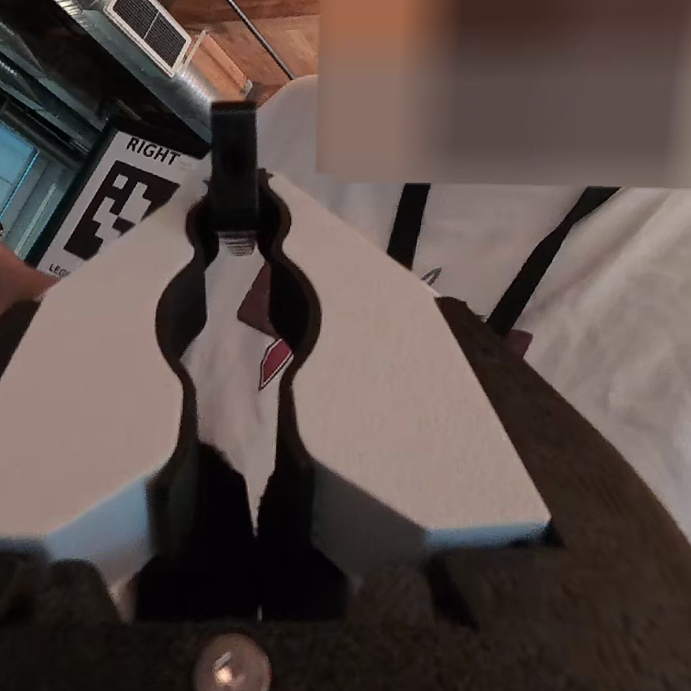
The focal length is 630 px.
Which one is more in the foreground, the black beam near (x=231, y=151) or the spot at (x=477, y=652)?
The spot at (x=477, y=652)
Estimate depth: the spot at (x=136, y=589).
0.226 meters
I'm trying to tell which is farther from the camera, the spot at (x=270, y=573) or the spot at (x=252, y=260).
The spot at (x=252, y=260)
Along the viewing direction, how far away is the spot at (x=169, y=206)?
0.110 meters
Tell me if the spot at (x=621, y=442) is beyond 0.2 meters from the camera. Write 1 for yes and 0 for no.
1
